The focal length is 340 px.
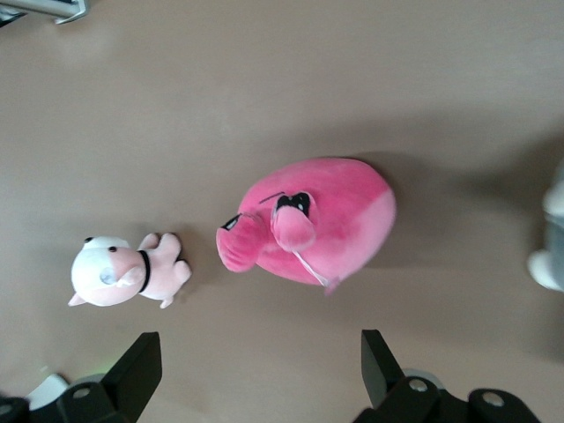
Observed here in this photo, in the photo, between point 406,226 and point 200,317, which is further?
point 200,317

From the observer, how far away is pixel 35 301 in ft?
3.33

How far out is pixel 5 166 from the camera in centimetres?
86.3

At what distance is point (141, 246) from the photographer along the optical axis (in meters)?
0.64

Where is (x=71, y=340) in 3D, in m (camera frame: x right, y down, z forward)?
(-0.613, 0.369, 0.974)

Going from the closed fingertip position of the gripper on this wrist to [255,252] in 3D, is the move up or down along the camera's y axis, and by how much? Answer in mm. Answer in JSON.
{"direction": "up", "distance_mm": 23}

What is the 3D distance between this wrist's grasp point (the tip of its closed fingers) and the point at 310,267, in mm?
184

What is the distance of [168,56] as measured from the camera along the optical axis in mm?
524

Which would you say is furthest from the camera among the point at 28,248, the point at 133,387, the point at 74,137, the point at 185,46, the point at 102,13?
the point at 28,248

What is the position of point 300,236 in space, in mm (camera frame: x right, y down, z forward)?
(13, 19, 281)

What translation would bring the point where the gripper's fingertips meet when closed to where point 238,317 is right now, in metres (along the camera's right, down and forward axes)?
(-0.072, 0.130, 0.452)

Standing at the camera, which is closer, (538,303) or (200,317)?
(538,303)

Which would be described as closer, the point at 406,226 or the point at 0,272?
the point at 406,226

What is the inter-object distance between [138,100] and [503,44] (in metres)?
0.53

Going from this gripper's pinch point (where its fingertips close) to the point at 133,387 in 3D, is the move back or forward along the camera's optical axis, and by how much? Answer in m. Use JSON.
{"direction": "back", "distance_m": 0.042}

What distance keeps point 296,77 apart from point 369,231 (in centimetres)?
22.4

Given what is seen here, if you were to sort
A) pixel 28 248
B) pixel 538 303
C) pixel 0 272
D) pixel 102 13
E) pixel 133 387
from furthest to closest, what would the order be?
pixel 0 272 → pixel 28 248 → pixel 102 13 → pixel 538 303 → pixel 133 387

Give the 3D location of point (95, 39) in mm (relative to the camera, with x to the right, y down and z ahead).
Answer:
(-328, -302, 587)

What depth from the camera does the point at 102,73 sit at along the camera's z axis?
0.60m

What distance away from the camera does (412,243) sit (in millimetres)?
428

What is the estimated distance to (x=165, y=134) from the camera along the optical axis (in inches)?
22.55

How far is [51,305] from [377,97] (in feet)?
3.43

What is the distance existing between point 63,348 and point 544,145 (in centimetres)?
123.8

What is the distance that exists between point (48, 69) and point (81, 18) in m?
0.15

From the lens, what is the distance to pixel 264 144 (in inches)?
19.19

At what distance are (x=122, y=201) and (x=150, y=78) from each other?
0.26m

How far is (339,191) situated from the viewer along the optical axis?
335 millimetres
